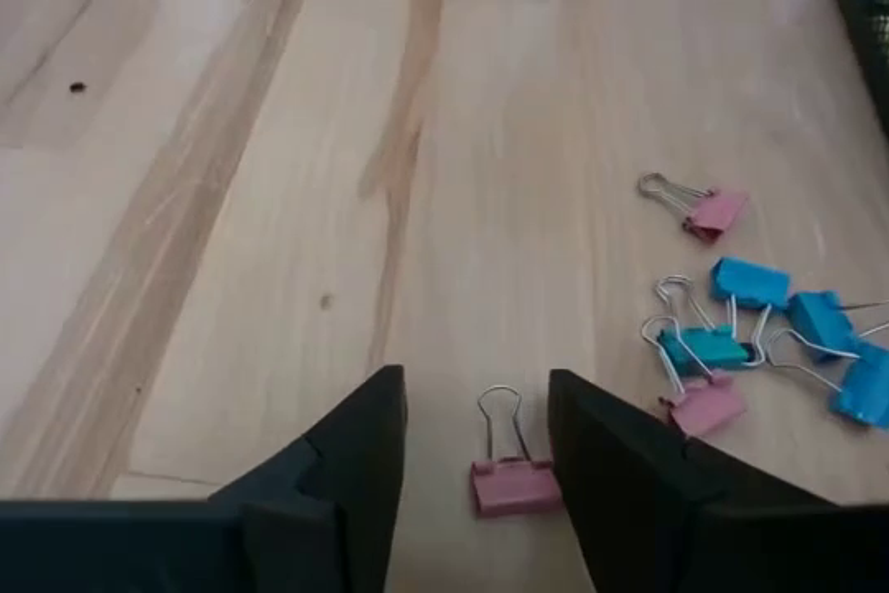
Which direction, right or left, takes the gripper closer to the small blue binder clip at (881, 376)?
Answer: Right.
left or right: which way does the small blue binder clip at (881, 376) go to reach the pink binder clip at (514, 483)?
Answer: Left.
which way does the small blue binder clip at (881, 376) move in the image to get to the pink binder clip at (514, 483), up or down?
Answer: Down.
